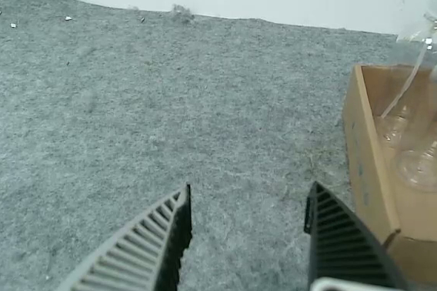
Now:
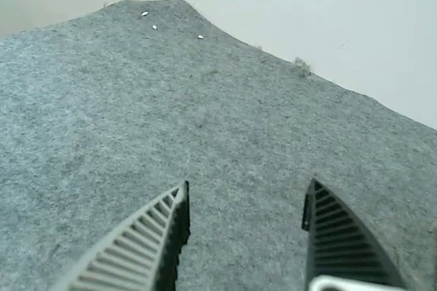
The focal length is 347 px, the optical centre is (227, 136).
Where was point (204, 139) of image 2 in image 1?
[97, 123]
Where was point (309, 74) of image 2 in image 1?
[192, 17]
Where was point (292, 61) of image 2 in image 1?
[171, 9]
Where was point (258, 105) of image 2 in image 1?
[147, 67]
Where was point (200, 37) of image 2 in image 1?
[68, 18]
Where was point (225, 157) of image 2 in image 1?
[123, 132]
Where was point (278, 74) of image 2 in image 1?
[162, 28]
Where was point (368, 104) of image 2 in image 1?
[256, 26]
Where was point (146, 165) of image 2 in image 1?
[40, 173]
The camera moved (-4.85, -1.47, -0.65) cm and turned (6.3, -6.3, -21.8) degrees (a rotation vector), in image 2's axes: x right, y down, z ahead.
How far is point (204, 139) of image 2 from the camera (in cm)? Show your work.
Match in image 1: (97, 123)
Lens distortion: small
Corrected for the turn = (97, 123) rotated by (-6.3, 6.3, 21.8) degrees = (145, 122)
Shift in x = 145 - 204 = -59 px
Pixels from centre = 145 - 227 = -82 px
Depth = (focal length * move right - pixels from centre * move ahead) / shift = (347 * (-4.85) - (-82) * (-0.65)) / (-59) = (-1682.95 - 53.3) / (-59) = -1736.25 / (-59) = 29.4 cm
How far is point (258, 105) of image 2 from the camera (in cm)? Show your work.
Match in image 1: (147, 67)
Lens distortion: small
Corrected for the turn = (147, 67) rotated by (-6.3, 6.3, 21.8) degrees = (210, 89)
Shift in x = 210 - 258 = -48 px
Pixels from centre = 210 - 227 = -17 px
Depth = (focal length * move right - pixels from centre * move ahead) / shift = (347 * (-4.85) - (-17) * (-0.65)) / (-48) = (-1682.95 - 11.05) / (-48) = -1694 / (-48) = 35.3 cm
